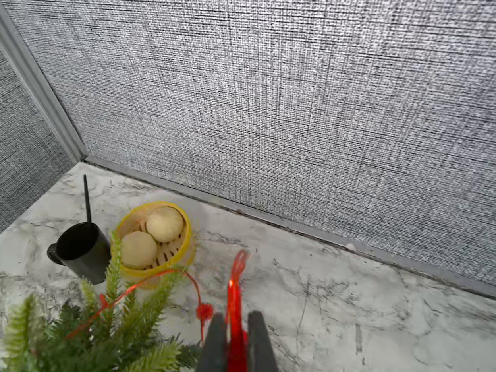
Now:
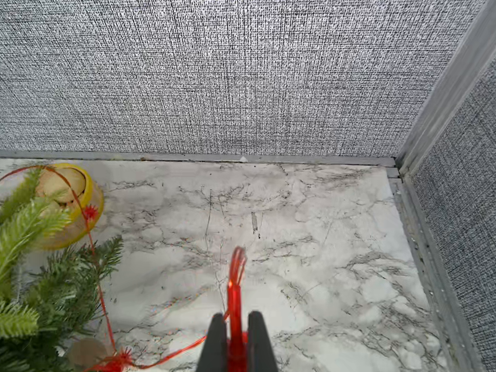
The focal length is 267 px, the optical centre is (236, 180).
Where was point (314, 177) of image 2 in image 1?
[444, 304]
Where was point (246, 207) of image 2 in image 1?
[349, 314]
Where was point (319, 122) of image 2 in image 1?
[466, 237]
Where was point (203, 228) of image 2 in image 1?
[295, 323]
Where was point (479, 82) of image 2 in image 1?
out of view
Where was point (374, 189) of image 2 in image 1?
out of view
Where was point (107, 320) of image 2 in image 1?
out of view
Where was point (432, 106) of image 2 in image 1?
out of view
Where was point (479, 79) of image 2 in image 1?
out of view
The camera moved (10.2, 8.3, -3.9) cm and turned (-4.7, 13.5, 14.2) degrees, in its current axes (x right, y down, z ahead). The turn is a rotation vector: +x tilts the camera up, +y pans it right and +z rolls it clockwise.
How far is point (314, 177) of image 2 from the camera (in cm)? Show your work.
In image 1: (444, 304)
Lens distortion: small, but non-square pixels can throw off triangulation
Estimated depth: about 60.7 cm
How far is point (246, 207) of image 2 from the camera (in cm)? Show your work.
In image 1: (349, 314)
Lens distortion: small, but non-square pixels can throw off triangulation
Estimated depth: about 57.5 cm
